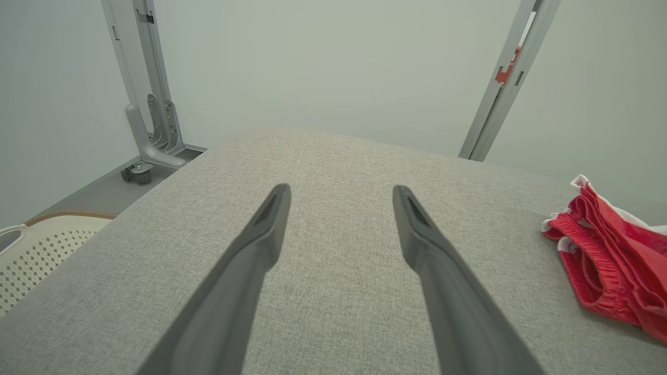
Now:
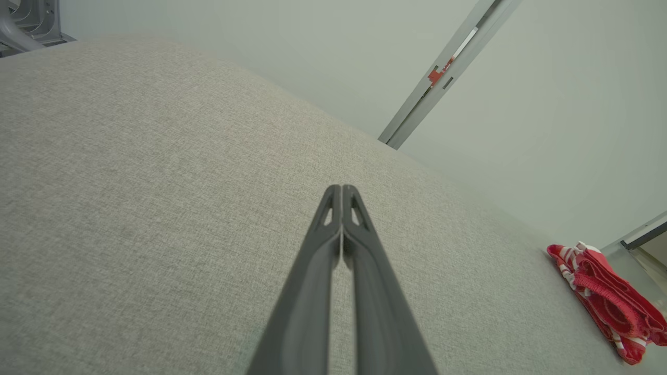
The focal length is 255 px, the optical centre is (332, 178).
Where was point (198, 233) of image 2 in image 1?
[338, 281]
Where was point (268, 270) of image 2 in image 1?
[403, 306]
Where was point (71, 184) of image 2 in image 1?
hidden
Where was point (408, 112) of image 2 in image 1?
[485, 119]
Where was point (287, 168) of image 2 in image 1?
[390, 209]
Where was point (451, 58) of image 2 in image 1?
[517, 48]
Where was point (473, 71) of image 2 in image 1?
[547, 57]
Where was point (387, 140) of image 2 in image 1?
[470, 154]
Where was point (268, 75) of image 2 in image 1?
[339, 128]
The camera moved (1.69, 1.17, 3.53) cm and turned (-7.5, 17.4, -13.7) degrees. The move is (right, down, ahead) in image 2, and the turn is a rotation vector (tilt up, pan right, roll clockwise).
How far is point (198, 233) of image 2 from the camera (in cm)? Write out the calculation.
Match in image 1: (338, 281)
Lens distortion: small
Corrected for the turn = (338, 281) rotated by (7.5, -17.4, 13.7) degrees = (239, 237)
Parallax in x = 239 - 198 = 41 px
Pixels from centre = 239 - 332 = -93 px
Depth = (focal length * move right - pixels from centre * move ahead) / parallax = (255 * 1.69 - (-93) * 3.53) / 41 = (430.95 - (-328.29)) / 41 = 759.24 / 41 = 18.5 cm
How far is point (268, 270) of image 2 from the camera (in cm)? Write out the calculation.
Match in image 1: (403, 306)
Lens distortion: small
Corrected for the turn = (403, 306) rotated by (7.5, -17.4, 13.7) degrees = (297, 268)
Parallax in x = 297 - 268 = 29 px
Pixels from centre = 297 - 332 = -35 px
Depth = (focal length * move right - pixels from centre * move ahead) / parallax = (255 * 1.69 - (-35) * 3.53) / 29 = (430.95 - (-123.55)) / 29 = 554.5 / 29 = 19.1 cm
